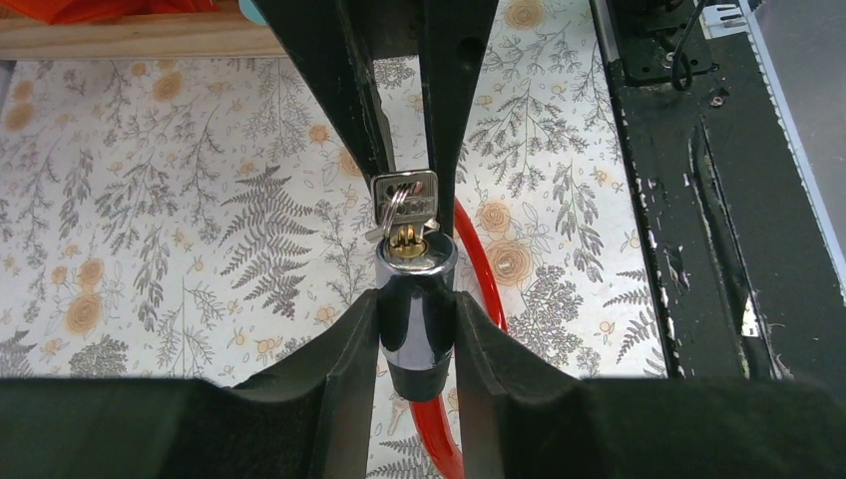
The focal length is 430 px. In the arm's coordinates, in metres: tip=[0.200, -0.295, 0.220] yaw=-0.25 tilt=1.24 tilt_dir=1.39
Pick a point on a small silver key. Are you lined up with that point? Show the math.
Small silver key: at (403, 192)
Going straight down, the gripper lands at: (418, 297)
Offset right in the image ≈ 0.003 m
Offset up in the image ≈ 0.022 m
Image right, in the arm's axes = (cos(yaw), sin(yaw)) = (cos(-0.25), sin(-0.25)) = (0.969, -0.247)
Image up, in the arm's axes = (-sin(yaw), cos(yaw)) = (0.247, 0.969)
Move = offset right × image right + offset up × image up = 0.003 × (0.969, -0.247) + 0.022 × (0.247, 0.969) = (0.008, 0.021) m
New position = tip + move = (0.200, -0.295) + (0.008, 0.021) = (0.208, -0.274) m
Length of the move = √(0.008² + 0.021²) = 0.022 m
Lined up (within 0.02 m)? 0.022 ≥ 0.02, so no
